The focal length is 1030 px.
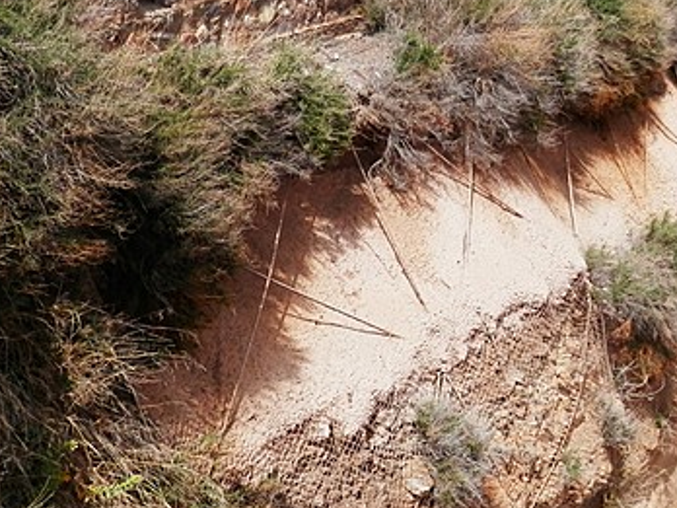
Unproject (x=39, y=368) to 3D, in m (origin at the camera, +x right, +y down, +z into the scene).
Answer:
(-1.52, 0.59, 5.27)

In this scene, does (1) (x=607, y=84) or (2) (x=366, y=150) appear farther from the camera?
(1) (x=607, y=84)

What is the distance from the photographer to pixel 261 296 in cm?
663

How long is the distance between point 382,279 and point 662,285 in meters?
3.28

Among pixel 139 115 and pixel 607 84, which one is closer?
pixel 139 115

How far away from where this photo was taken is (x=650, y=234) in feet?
32.7

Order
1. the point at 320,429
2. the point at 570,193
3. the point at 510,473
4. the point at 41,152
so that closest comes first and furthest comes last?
the point at 41,152 < the point at 320,429 < the point at 510,473 < the point at 570,193

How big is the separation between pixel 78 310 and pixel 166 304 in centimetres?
57

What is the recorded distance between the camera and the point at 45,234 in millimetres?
5050

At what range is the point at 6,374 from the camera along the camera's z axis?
513cm

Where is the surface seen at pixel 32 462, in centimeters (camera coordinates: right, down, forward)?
(-147, 100, 496)

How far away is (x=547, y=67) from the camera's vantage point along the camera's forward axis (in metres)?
9.12

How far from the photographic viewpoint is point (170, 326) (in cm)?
593

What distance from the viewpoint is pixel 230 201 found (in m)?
5.93

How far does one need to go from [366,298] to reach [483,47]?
8.75 ft

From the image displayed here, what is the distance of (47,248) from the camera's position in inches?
201

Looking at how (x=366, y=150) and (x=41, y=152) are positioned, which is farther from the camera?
(x=366, y=150)

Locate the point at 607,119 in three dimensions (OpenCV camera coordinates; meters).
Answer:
(2.80, -1.39, 10.66)

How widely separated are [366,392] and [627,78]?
5.22 m

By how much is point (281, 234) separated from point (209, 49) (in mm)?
1293

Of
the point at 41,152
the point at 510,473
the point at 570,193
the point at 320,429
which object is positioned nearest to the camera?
the point at 41,152

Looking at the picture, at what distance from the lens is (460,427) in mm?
6898

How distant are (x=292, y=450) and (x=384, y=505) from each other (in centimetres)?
83
